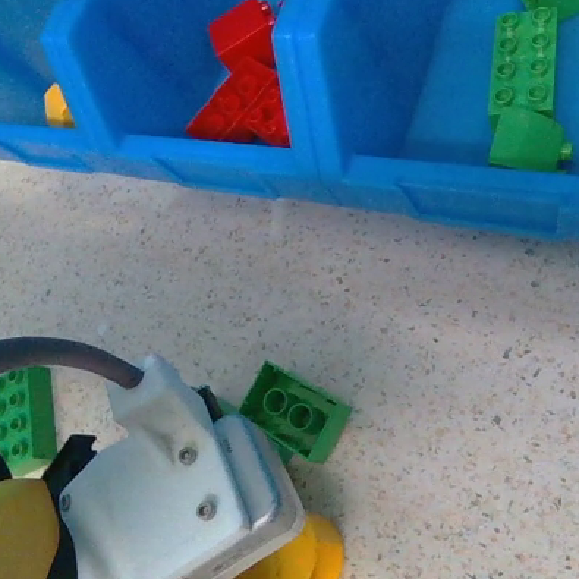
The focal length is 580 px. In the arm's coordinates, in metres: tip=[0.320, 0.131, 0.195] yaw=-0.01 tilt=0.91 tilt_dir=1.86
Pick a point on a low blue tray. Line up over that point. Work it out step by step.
Low blue tray: pixel (503, 208)
Spot straight below the gripper: (488, 522)
Offset right in the picture ≈ 0.027 m
Offset up in the picture ≈ 0.126 m
Picture right, in the arm's axes = (cos(yaw), sin(yaw)) = (cos(-0.01), sin(-0.01)) = (1.000, -0.010)
Picture up, in the arm's axes = (-sin(yaw), cos(yaw)) = (0.010, 1.000)
Move = offset right × picture right + offset up × picture up = 0.027 × (1.000, -0.010) + 0.126 × (0.010, 1.000) = (0.028, 0.126) m
Goal = tip + move = (0.320, 0.131) + (0.028, 0.126) = (0.348, 0.257) m
Length of the move = √(0.028² + 0.126²) = 0.129 m
Lined up before the move (within 0.02 m)? 0.129 ≥ 0.02, so no
